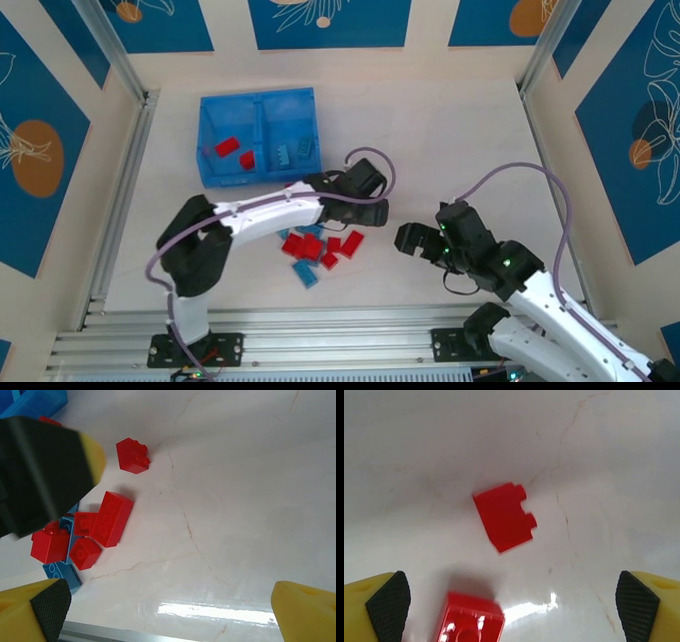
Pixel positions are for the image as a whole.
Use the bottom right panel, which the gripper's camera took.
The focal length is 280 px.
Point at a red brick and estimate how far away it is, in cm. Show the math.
Pixel: (467, 625)
Endpoints: (442, 621), (500, 635)
Size in pixels = √((500 - 442)² + (635 - 621)²) = 60 px
Actual size ≈ 3.2 cm
Depth = focal length · actual size / size in pixels = 280 · 3.2 / 60 = 14.9 cm
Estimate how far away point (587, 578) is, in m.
0.185
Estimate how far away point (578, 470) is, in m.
0.184
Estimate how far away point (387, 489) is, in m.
0.158
